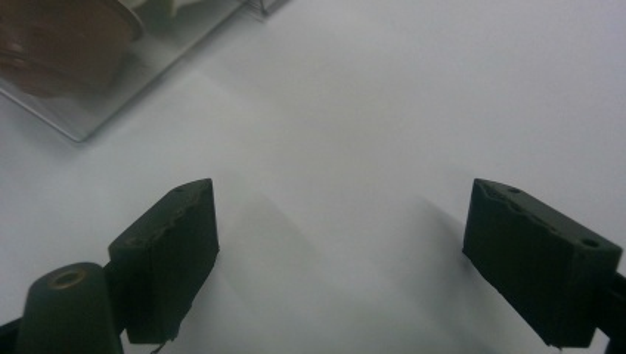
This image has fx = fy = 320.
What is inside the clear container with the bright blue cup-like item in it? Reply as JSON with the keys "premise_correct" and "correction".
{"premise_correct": false, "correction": "The cup-like item in the clear container is brown, not bright blue."}
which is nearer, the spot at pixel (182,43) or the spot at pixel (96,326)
Of the spot at pixel (182,43) and the spot at pixel (96,326), the one in front from the camera's view is the spot at pixel (96,326).
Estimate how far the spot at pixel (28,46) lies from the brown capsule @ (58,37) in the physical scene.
The spot at pixel (28,46) lies at a distance from the brown capsule @ (58,37) of about 0.3 inches.
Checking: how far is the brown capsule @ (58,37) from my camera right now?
Seen from the camera, the brown capsule @ (58,37) lies at a depth of 3.8 inches.
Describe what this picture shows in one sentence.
Two dark gripper fingers are held open over a plain white surface, with part of a clear plastic container holding a brown cup-like item at the upper left.
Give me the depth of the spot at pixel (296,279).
The range from the camera to the spot at pixel (296,279) is 4.0 inches.
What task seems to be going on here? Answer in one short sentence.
The gripper is open and empty near a clear container, perhaps about to pick something up or having just let go, but the exact task isn't clear.
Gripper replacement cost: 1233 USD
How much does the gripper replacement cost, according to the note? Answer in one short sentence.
The gripper replacement costs 1233 USD.
